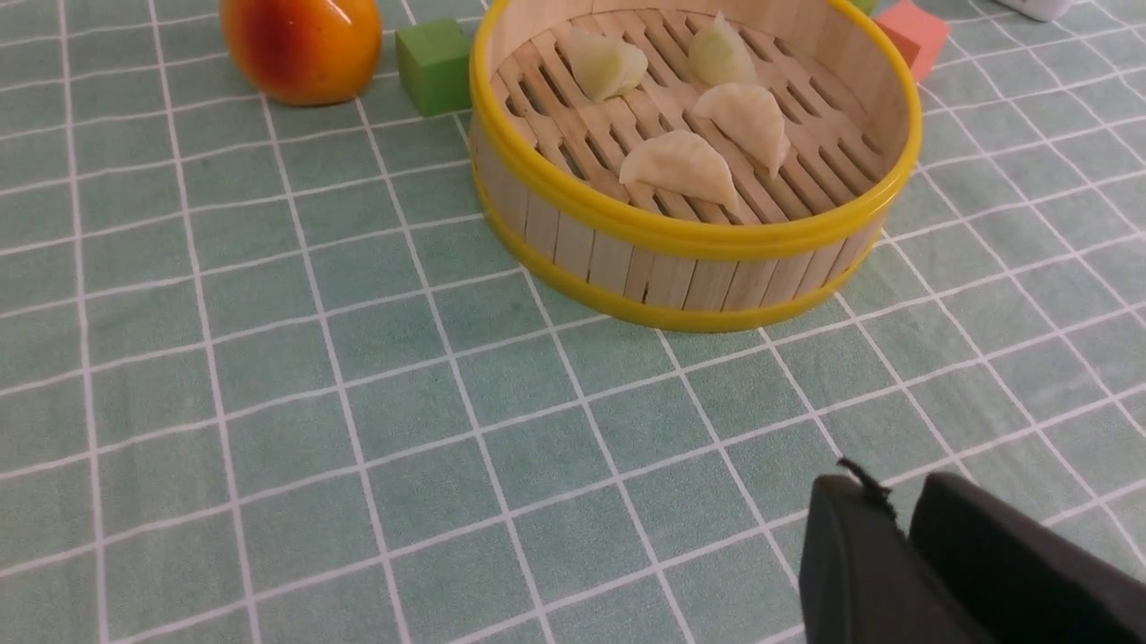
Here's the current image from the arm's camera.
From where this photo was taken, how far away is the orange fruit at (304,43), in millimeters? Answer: Depth: 400mm.
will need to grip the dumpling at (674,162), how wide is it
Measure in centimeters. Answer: 2.8cm wide.
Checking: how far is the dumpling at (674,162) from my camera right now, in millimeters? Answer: Maybe 377mm.
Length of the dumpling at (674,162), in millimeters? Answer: Estimated 48mm.
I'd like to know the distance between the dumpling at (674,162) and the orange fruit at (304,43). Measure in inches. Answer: It comes to 7.5in.
